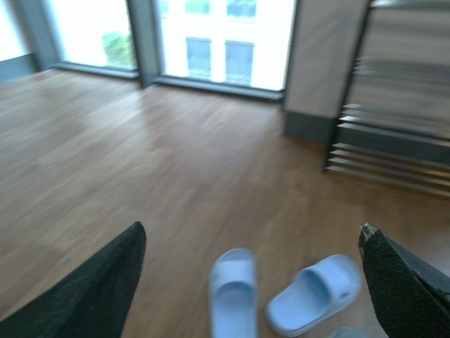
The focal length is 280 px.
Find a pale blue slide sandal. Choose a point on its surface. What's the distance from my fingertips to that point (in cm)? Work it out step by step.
Where the fingertips would meet: pixel (249, 232), depth ≈ 10.2 cm
Pale blue slide sandal: pixel (233, 289), depth ≈ 61.2 cm
Forward = object depth - fingertip depth = 61.2 - 10.2 = 51.0 cm
Right of the fingertips ≈ 1.1 cm
Down from the fingertips ≈ 23.2 cm
Distance = sqrt(forward^2 + right^2 + down^2) = sqrt(51.0^2 + 1.1^2 + 23.2^2) = 56.0 cm
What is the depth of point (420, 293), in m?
0.070
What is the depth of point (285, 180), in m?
0.958
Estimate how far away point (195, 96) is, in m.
1.644
